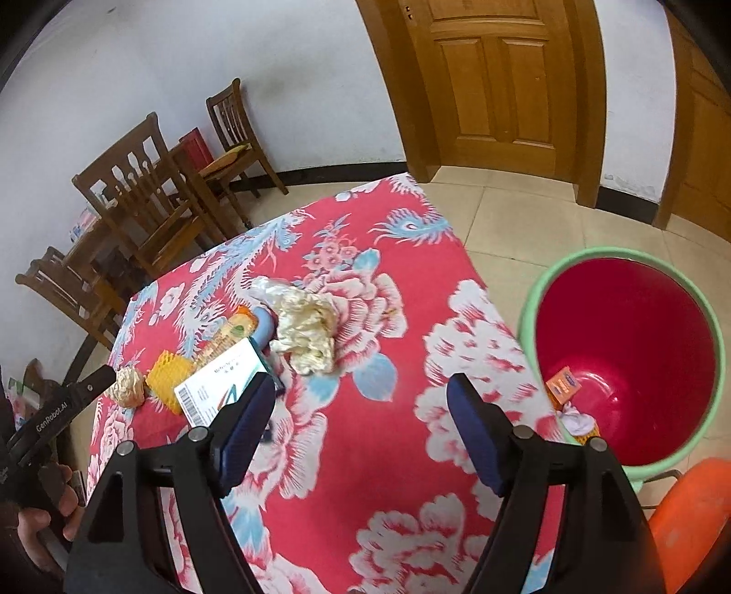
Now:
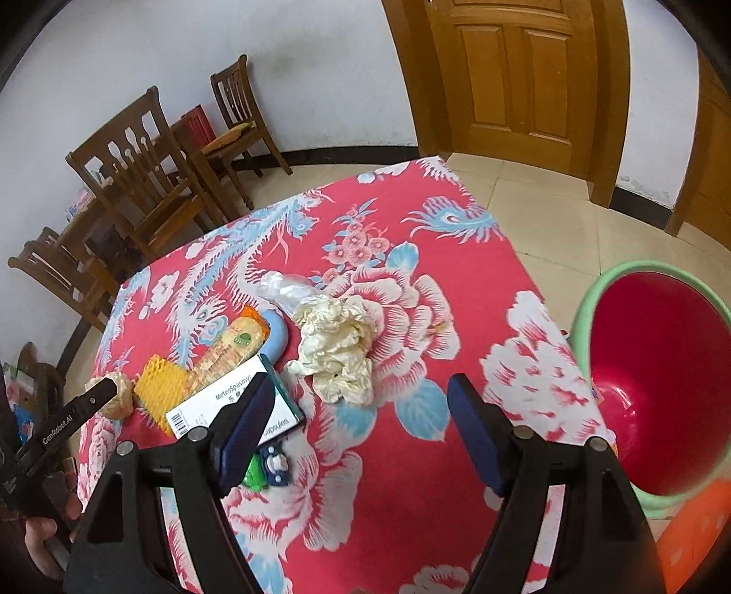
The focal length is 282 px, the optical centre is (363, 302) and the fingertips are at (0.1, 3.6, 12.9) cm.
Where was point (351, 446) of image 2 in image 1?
[318, 408]
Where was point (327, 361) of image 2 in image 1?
[297, 337]
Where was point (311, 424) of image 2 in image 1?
[289, 393]
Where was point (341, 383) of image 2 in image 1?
[310, 356]
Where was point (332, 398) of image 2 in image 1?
[304, 370]
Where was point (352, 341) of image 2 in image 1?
[314, 320]
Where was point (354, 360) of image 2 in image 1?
[317, 336]
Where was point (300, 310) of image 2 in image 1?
[278, 300]
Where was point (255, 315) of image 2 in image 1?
[248, 312]
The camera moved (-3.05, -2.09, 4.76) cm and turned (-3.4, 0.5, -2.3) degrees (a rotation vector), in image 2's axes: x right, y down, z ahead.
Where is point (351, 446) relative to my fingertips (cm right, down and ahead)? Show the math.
Match in image 1: (318, 408)
Lens distortion: too large to triangulate
Estimated depth ≈ 15.4 cm
Right of the camera ≈ -0.7 cm
Down from the camera ≈ 8.6 cm
From the fingertips = (right, down, depth) - fingertips = (-0.7, 8.6, 15.4) - (0.1, 3.6, 12.9) = (-0.8, 5.0, 2.5) cm
Between the fingers? no
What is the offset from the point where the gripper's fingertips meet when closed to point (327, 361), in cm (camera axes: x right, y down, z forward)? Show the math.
Match in image 1: (297, 337)
Lens distortion: small
With the camera's turn undone = (297, 337) rotated by (3.4, -0.5, 2.3) degrees = (294, 317)
Disparity in y = 317 - 361 = -44 px
Pixels from centre = 317 - 302 = 15 px
Depth = (focal length * move down - pixels from centre * move ahead) / disparity = (282 * (-2.09) - 15 * 4.76) / (-44) = (-589.38 - 71.4) / (-44) = -660.78 / (-44) = 15.0 cm
Right of the camera = (x - centre x) * depth / focal length = (327 - 363) * 15.0 / 282 = -1.9 cm
Down from the camera = (y - centre y) * depth / focal length = (361 - 302) * 15.0 / 282 = 3.1 cm
From the fingertips = (right, down, depth) - fingertips = (-1.9, 3.1, 15.0) - (0.1, 3.6, 12.9) = (-2.0, -0.5, 2.1) cm
Between the fingers? no
